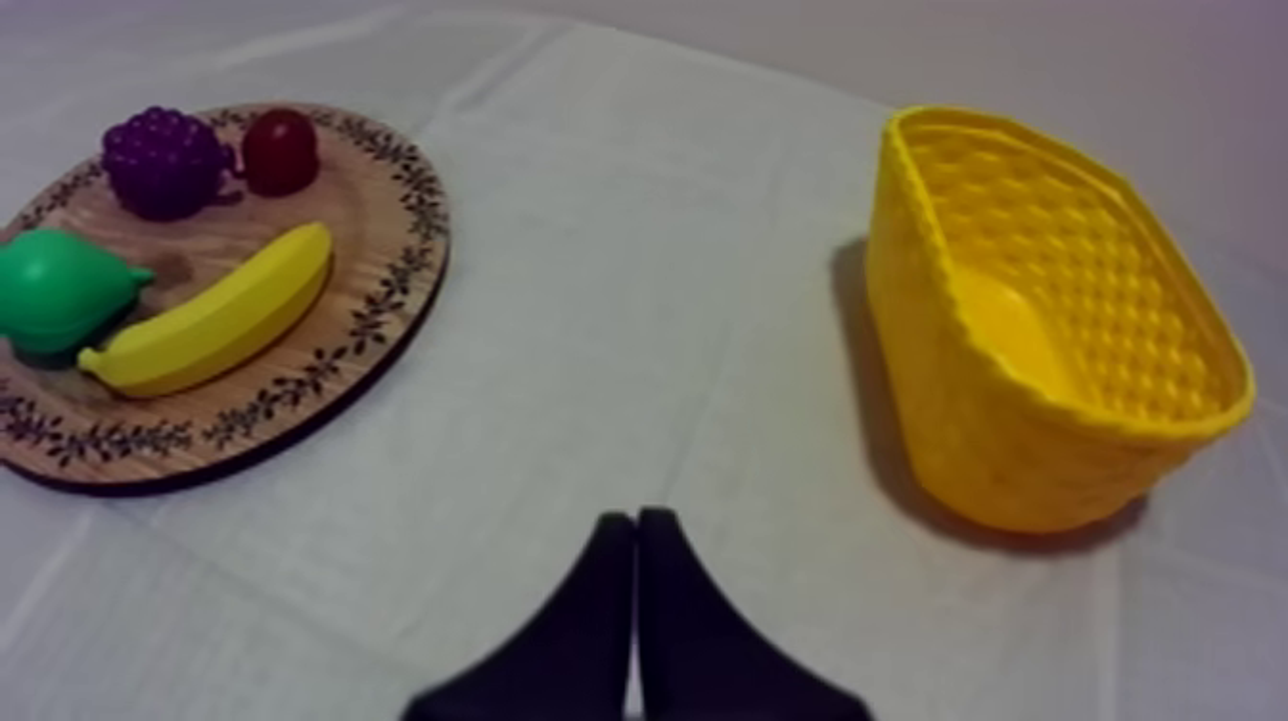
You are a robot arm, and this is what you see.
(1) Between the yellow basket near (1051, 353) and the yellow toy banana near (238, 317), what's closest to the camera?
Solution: The yellow toy banana
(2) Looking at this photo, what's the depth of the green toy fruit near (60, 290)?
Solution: Roughly 26.7 cm
